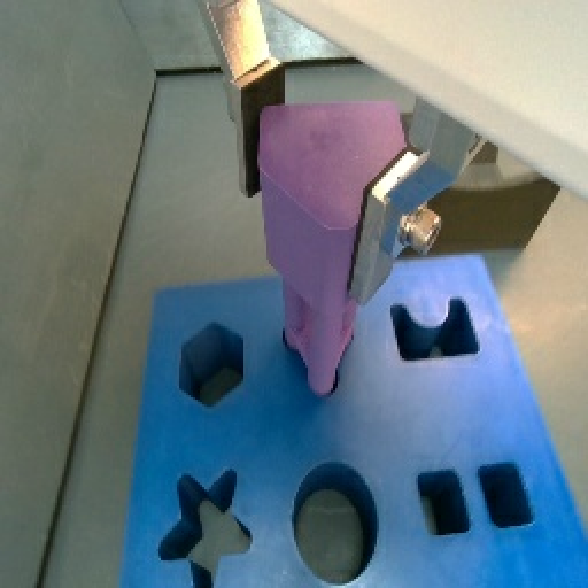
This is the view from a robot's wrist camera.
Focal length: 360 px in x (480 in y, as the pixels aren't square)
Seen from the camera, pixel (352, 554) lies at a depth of 0.214 m.
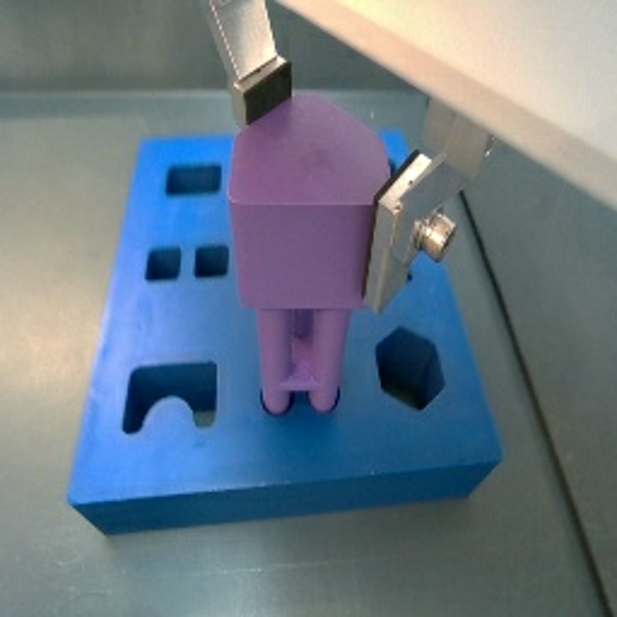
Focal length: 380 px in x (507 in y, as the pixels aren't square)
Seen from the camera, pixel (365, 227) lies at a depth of 0.118 m.
